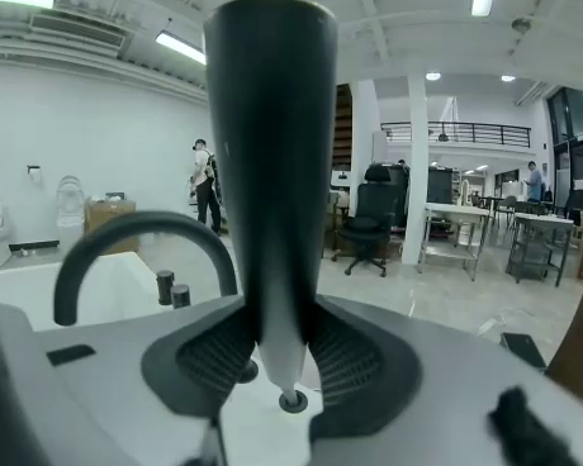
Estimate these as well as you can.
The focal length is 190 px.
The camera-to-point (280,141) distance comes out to 0.05 m.
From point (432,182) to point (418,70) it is 1.60 m.
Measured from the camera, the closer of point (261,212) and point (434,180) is point (261,212).
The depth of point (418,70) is 1.77 m.
